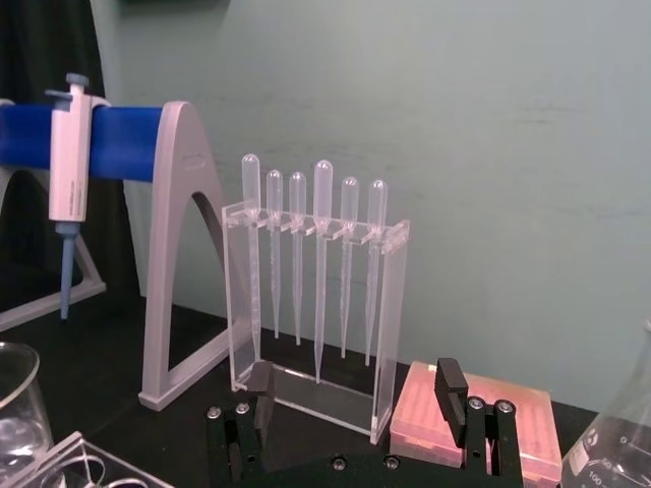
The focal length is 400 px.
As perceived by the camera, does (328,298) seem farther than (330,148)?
Yes

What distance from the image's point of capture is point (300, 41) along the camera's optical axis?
0.689m

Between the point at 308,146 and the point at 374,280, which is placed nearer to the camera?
the point at 374,280

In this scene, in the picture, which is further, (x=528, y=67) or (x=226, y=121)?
(x=226, y=121)

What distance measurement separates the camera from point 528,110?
0.578 m

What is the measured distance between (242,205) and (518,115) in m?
0.453

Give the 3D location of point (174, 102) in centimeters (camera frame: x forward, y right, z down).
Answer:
(34.9, -13.2, -12.5)

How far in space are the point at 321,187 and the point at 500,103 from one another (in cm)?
41.4

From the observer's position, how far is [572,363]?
671 mm

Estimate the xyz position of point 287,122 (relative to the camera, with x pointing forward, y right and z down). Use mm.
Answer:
(742, -69, -227)

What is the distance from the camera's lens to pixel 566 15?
0.532 metres

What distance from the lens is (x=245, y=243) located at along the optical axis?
359mm

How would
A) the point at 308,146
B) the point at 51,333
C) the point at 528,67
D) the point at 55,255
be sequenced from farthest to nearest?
the point at 55,255 > the point at 308,146 > the point at 528,67 > the point at 51,333

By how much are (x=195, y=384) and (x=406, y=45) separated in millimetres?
567

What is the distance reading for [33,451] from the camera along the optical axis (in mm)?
240

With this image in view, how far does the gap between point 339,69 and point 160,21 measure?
1.292 ft

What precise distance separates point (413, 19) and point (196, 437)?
0.627 metres

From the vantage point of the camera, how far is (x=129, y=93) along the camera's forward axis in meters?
0.863

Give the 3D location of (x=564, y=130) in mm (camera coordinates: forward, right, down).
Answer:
(568, 342, -164)

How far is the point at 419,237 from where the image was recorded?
704 mm

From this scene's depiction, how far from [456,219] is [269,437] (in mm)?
469

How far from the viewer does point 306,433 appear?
0.352 m

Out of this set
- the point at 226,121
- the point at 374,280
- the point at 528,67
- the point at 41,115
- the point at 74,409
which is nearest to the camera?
the point at 374,280
